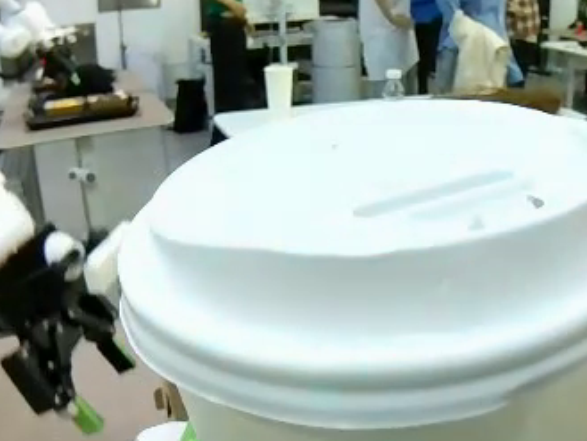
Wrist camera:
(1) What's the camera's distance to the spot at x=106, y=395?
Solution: 31.4in
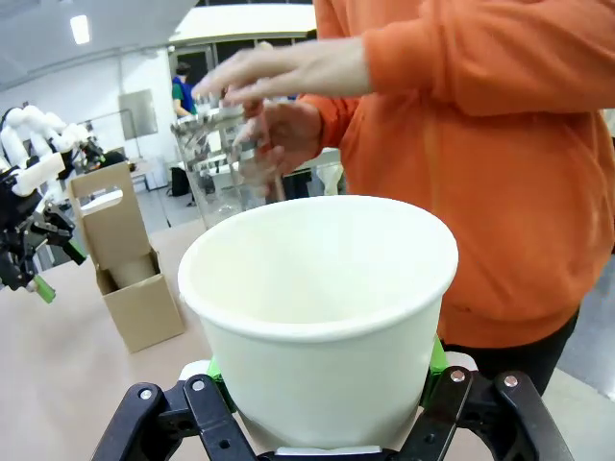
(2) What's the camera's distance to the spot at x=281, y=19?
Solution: 218.4in
